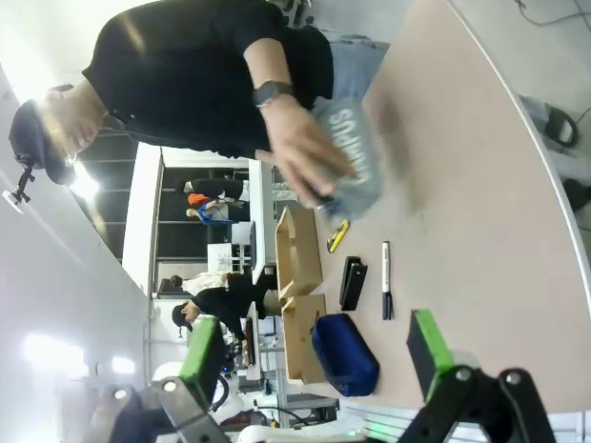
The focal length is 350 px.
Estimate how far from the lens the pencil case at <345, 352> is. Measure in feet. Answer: 2.2
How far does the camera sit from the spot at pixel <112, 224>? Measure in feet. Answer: 16.5
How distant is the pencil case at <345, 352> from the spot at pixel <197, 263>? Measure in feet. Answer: 17.3
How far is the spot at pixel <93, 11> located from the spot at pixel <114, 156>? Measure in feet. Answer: 9.8
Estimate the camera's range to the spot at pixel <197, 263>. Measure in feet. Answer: 18.4
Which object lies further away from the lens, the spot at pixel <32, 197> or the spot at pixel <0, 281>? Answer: spot at pixel <32, 197>
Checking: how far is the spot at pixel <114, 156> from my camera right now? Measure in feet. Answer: 17.3
